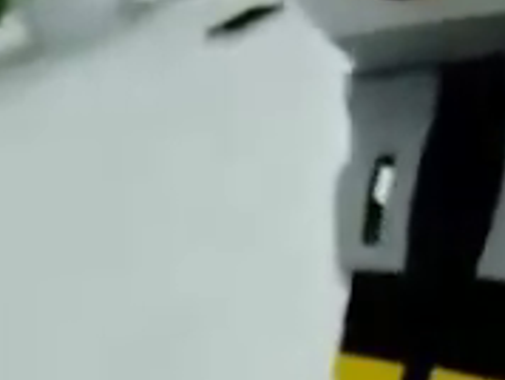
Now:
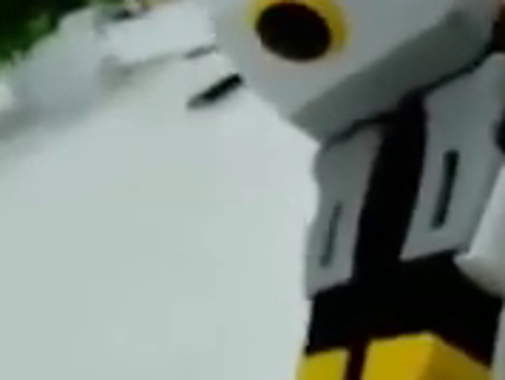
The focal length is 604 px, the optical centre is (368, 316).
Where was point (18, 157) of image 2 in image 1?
[27, 88]
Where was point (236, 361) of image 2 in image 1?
[246, 293]
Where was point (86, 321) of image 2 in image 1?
[80, 248]
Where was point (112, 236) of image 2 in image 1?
[117, 161]
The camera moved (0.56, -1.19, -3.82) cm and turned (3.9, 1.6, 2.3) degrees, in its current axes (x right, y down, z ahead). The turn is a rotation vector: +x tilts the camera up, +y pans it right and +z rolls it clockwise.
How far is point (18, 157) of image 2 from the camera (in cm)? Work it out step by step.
In image 1: (27, 88)
Lens distortion: too large to triangulate
Estimated depth ≈ 57.7 cm
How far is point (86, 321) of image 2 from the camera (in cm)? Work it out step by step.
In image 1: (80, 248)
Lens distortion: too large to triangulate
Estimated depth ≈ 30.8 cm
